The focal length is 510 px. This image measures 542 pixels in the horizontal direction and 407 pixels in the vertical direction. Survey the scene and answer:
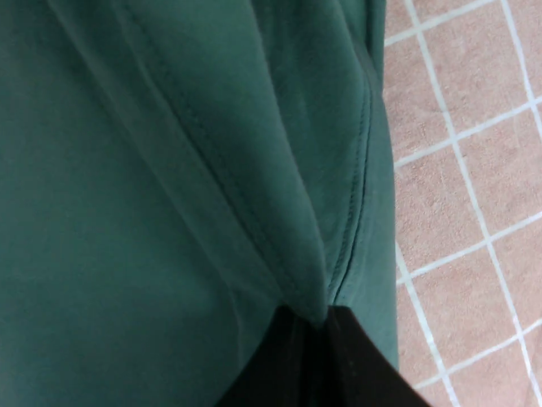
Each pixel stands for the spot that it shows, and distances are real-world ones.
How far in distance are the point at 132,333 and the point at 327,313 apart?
4.85 inches

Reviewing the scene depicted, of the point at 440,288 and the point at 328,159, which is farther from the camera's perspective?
the point at 440,288

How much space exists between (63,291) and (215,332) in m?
0.060

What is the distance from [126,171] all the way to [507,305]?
17.8 cm

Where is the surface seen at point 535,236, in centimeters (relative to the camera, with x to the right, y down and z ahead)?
(12.1, 1.5, 23.0)

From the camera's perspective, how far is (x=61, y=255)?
0.656ft

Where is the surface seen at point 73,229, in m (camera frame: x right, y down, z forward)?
(-0.075, 0.010, 0.199)

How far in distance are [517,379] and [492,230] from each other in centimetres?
7.5

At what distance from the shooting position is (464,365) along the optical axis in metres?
0.233

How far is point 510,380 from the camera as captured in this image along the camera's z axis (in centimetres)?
23.7

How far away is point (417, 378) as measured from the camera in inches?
9.05

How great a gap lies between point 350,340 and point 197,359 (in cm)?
12.9

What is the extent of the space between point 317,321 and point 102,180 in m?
0.120

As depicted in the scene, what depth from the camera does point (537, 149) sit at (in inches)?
8.85

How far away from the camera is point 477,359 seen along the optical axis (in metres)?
0.233

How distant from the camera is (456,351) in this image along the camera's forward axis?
0.759 ft

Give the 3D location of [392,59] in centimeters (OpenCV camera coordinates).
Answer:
(5.0, -5.9, 21.0)

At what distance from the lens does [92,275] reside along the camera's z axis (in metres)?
0.202

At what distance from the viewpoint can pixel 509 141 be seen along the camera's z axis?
222 millimetres

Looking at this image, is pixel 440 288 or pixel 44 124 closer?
pixel 44 124
